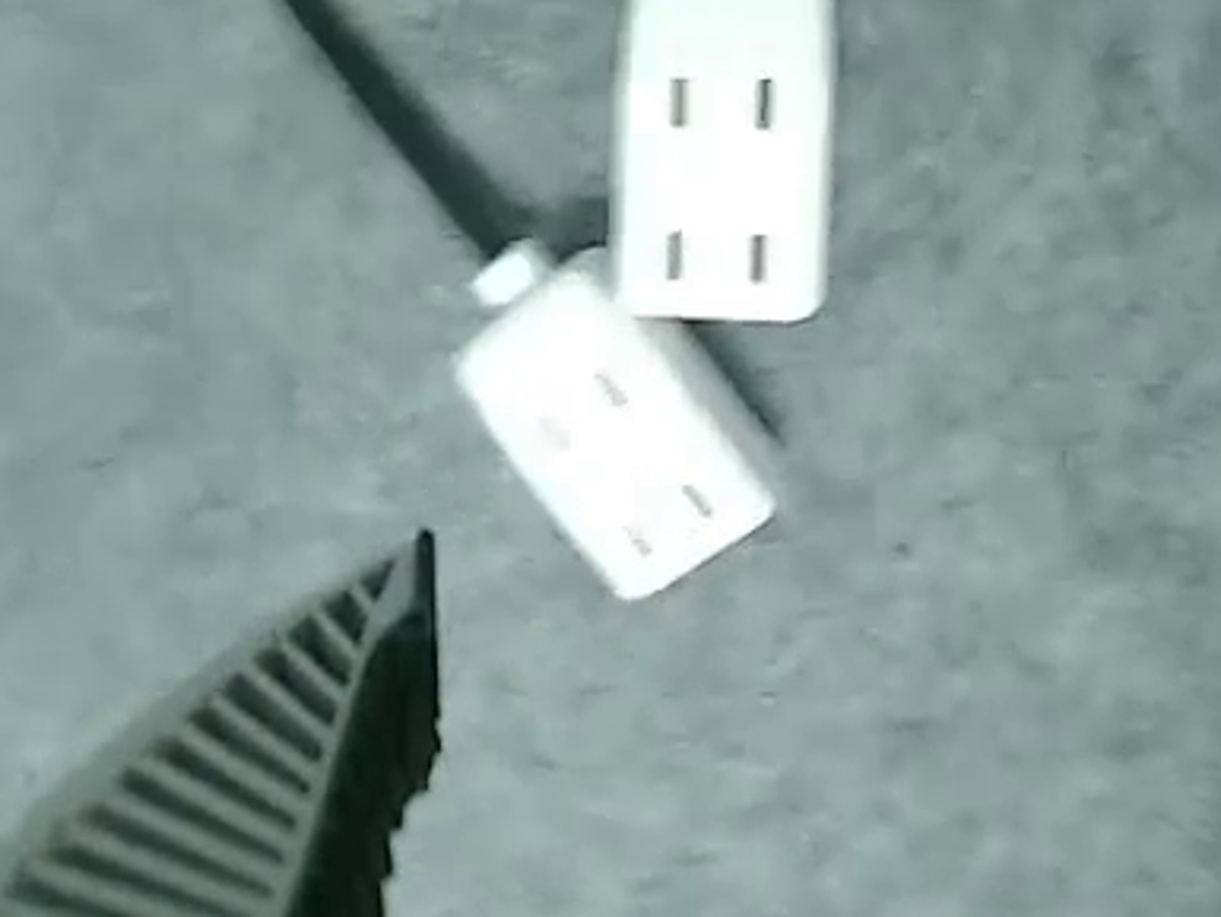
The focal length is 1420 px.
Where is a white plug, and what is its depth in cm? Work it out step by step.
Location: (724, 80)
Edges: (620, 113), (829, 121)
Size in the image = sqrt((829 - 620)**2 + (121 - 113)**2) = 209 px
Physical size ~ 2.9 cm
Distance = focal length * physical size / size in the image = 1420 * 2.9 / 209 = 19.7 cm
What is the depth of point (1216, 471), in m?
0.219
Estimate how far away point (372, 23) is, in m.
0.229
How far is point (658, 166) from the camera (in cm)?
20.4
